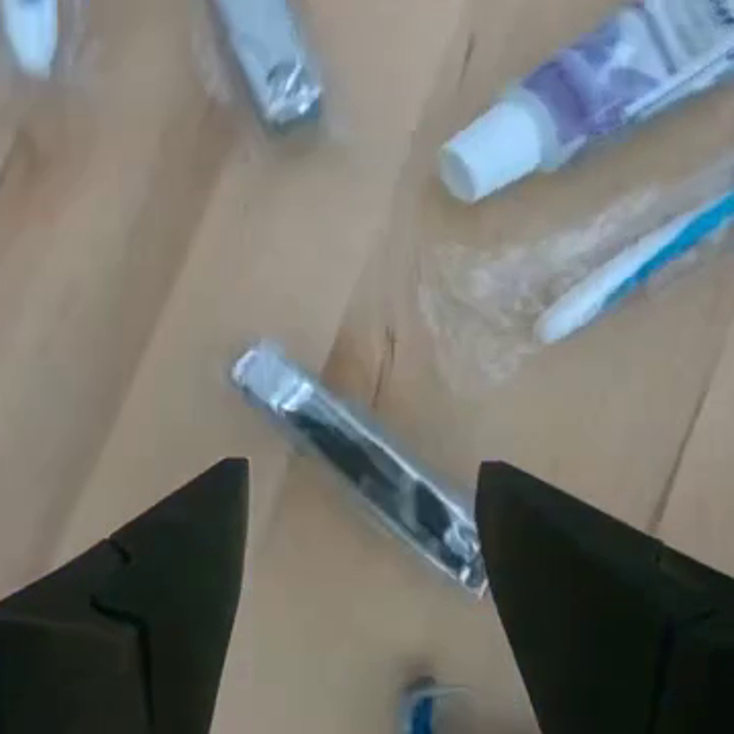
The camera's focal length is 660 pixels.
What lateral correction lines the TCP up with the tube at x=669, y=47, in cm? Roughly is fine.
right 7 centimeters
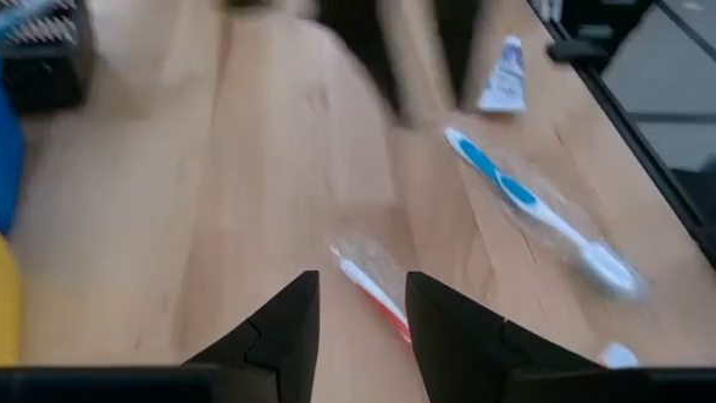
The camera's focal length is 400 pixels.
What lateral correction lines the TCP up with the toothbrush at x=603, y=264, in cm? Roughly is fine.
right 15 centimeters
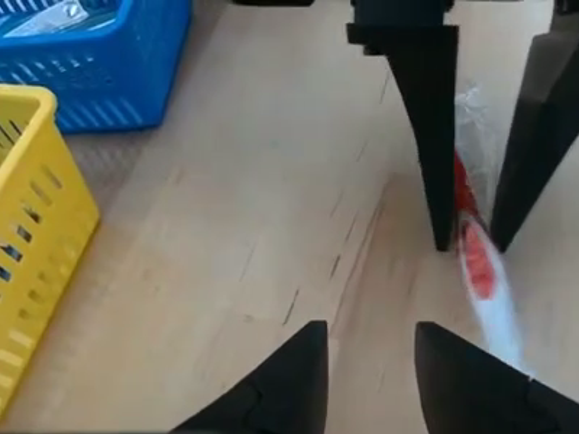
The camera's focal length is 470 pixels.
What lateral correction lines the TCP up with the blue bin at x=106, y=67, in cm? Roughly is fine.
left 9 centimeters
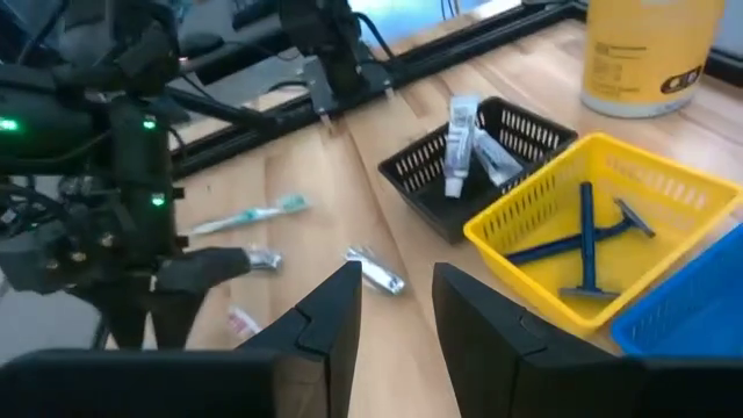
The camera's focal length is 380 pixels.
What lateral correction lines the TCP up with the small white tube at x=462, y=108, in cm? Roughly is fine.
right 8 centimeters
